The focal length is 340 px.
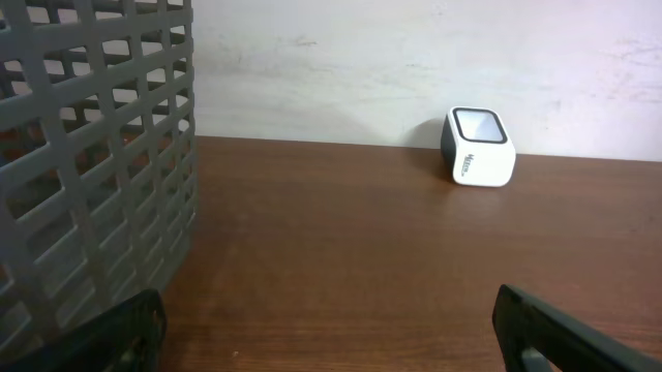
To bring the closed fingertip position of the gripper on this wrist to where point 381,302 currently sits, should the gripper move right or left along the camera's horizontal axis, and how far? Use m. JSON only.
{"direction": "right", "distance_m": 0.047}

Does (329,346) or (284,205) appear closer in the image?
(329,346)

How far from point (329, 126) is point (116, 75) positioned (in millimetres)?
460

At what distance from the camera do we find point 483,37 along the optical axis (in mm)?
549

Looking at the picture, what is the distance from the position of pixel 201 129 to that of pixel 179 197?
1.244 feet

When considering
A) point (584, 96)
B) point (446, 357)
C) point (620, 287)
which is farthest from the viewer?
point (584, 96)

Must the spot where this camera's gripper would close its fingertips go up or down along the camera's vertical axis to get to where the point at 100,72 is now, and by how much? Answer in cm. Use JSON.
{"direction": "up", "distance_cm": 9.2}

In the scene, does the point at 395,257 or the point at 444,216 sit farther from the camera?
the point at 444,216

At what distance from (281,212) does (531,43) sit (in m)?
0.494

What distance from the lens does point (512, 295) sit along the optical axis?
0.286 ft

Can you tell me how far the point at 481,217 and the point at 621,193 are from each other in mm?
276

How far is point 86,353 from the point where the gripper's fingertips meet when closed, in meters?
0.056

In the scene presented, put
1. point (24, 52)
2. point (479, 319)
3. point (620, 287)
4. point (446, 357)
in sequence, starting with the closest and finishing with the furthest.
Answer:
point (24, 52)
point (446, 357)
point (479, 319)
point (620, 287)

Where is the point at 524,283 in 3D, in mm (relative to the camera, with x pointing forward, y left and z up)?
(347, -200, -101)

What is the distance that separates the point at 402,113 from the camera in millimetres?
612

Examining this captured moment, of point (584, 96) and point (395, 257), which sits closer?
point (395, 257)

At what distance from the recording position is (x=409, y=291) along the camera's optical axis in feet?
1.076

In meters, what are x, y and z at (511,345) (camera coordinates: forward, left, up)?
(0.087, -0.047, -0.042)

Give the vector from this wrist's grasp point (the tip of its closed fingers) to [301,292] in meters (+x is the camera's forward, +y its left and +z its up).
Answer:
(0.225, 0.028, -0.068)

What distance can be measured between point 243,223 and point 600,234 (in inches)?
17.97

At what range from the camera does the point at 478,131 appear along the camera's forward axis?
1.729 feet

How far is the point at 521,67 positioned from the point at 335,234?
448mm

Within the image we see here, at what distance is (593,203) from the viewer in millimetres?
499

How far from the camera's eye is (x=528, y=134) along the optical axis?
63.0 cm

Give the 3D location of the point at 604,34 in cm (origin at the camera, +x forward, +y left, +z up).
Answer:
(54.5, -44.6, 25.0)

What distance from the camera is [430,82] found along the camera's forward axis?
23.02 inches

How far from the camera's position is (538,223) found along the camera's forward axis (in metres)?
0.442
